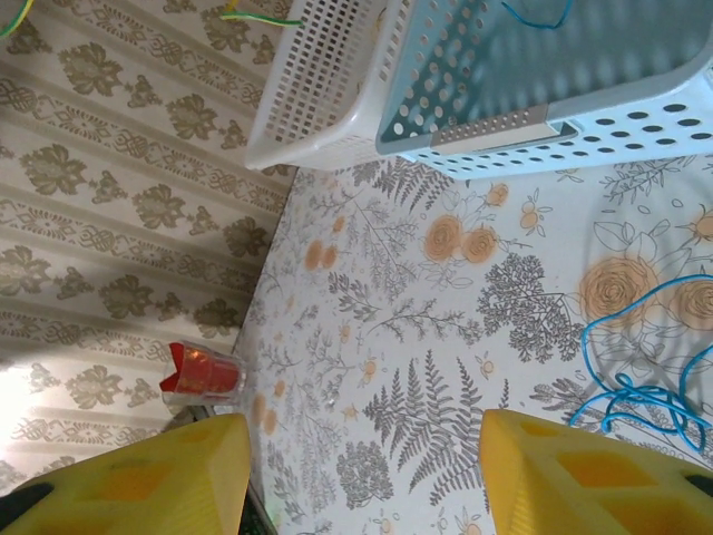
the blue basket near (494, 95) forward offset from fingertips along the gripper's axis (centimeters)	30.6
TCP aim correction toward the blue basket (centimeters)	11.0 right / 5.0 up
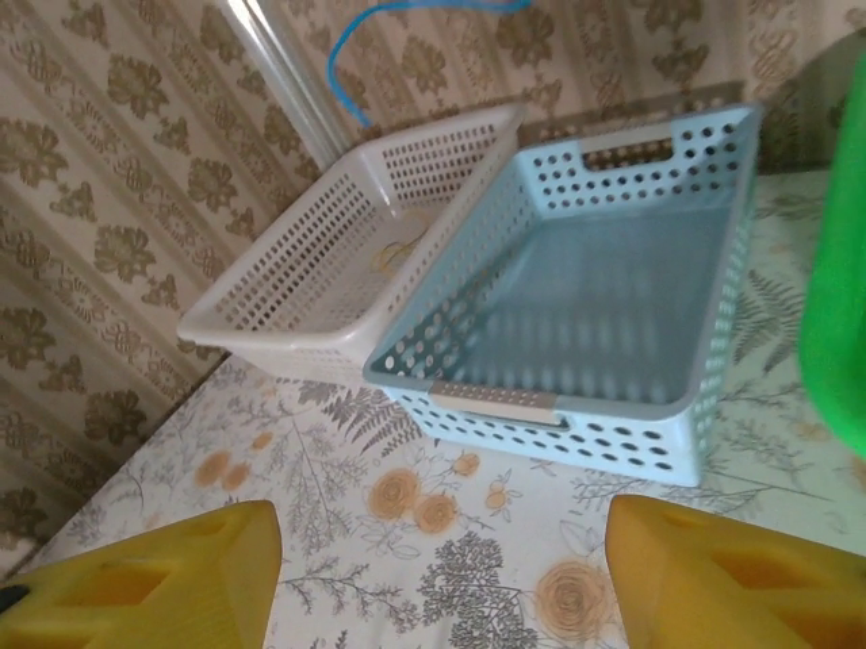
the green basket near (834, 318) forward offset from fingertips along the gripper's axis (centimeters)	12.5
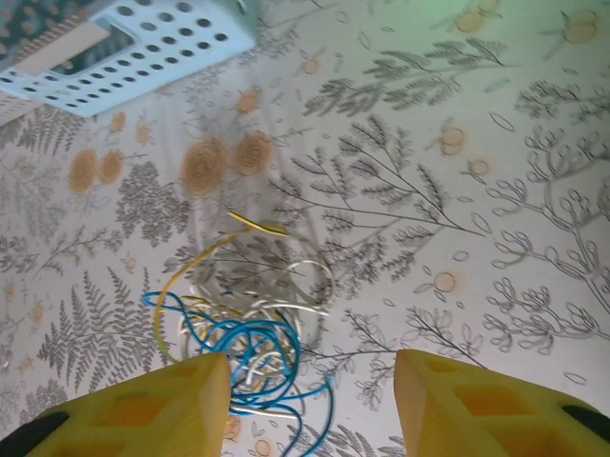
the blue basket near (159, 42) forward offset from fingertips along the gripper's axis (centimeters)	19.5
